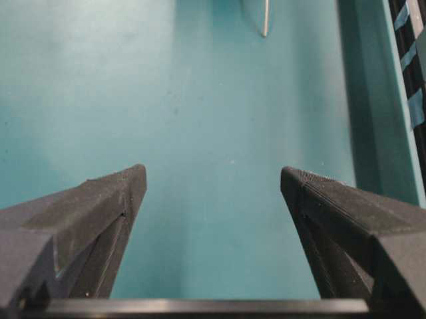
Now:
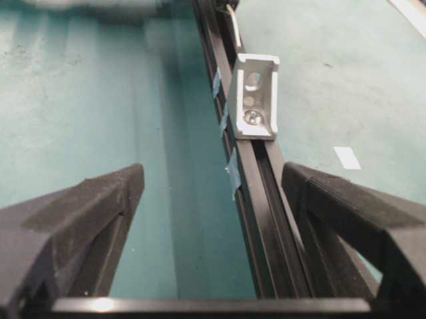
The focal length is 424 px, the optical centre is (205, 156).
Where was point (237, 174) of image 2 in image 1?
[421, 112]
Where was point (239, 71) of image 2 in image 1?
out of view
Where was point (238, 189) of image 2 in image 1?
[419, 126]
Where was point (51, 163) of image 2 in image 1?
[251, 84]
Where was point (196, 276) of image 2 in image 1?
[372, 190]
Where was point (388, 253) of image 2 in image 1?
on the gripper
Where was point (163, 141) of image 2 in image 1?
[342, 67]
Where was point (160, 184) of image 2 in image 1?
[341, 108]
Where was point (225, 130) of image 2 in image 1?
[407, 66]
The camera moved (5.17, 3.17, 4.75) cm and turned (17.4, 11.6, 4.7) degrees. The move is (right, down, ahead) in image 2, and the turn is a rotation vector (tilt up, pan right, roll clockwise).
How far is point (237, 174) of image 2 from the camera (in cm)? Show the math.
Same point in image 1: (421, 112)
Lens distortion: small
Without the rotation = (421, 112) rotated by (-17.4, -11.6, -4.7) degrees = (324, 228)
Shift in x = 324 - 237 = 87 px
Pixels from centre = 324 - 205 = 119 px
Depth = (focal length * move right - pixels from centre * move ahead) / shift = (424 * 5.17 - 119 * 4.75) / 87 = (2192.08 - 565.25) / 87 = 1626.83 / 87 = 18.7 cm
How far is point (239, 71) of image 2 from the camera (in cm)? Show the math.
Same point in image 1: out of view, so can't triangulate
Estimated depth ~ 19.0 cm
